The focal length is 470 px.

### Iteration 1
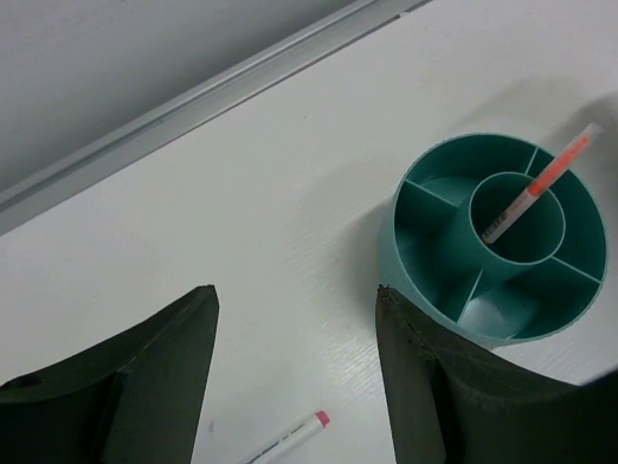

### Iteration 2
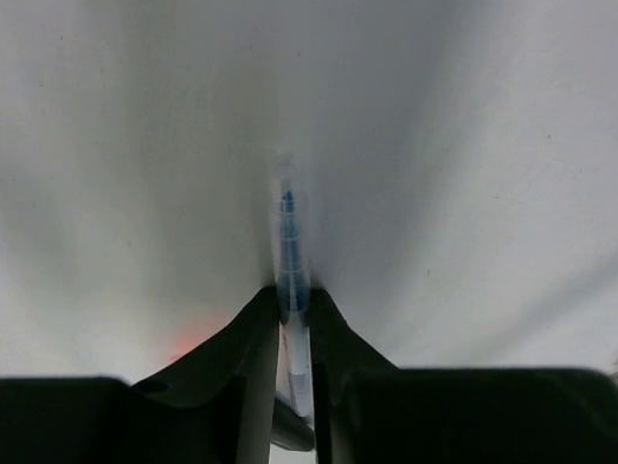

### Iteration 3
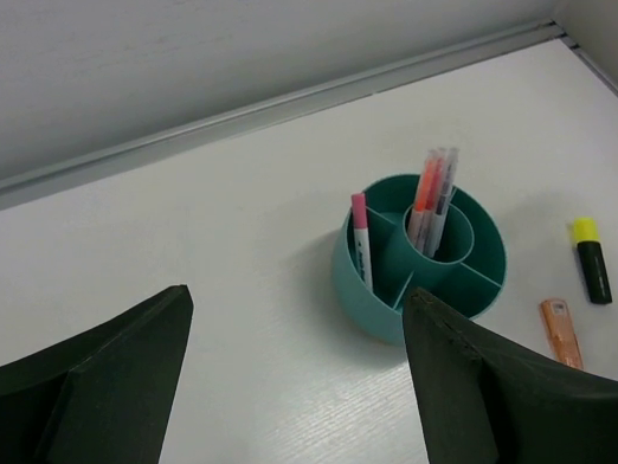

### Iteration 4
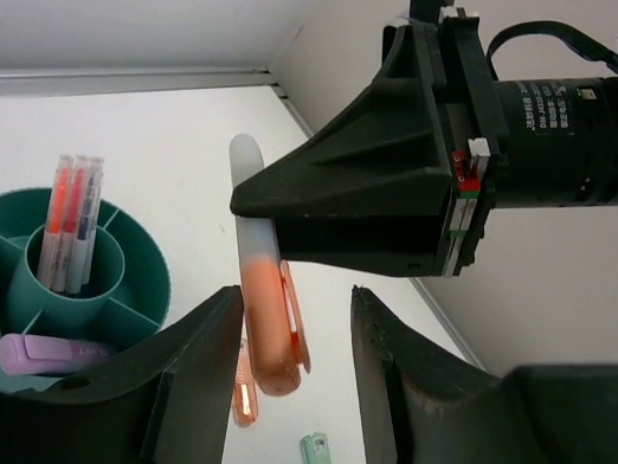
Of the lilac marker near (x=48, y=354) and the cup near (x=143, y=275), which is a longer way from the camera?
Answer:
The cup
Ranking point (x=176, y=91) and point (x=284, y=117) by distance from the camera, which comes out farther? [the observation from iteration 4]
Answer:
Point (x=284, y=117)
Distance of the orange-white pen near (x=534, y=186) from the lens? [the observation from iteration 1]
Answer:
290 millimetres
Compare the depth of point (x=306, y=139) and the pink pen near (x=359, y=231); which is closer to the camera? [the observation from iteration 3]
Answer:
The pink pen near (x=359, y=231)
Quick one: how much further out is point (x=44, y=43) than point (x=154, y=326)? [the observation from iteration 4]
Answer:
196 millimetres
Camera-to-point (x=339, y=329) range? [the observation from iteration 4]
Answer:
588 millimetres
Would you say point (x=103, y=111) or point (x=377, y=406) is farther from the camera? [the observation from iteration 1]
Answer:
Point (x=103, y=111)
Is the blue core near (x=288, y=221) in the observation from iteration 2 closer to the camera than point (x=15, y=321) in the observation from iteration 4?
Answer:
Yes
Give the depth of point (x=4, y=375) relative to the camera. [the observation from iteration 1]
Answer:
357 millimetres
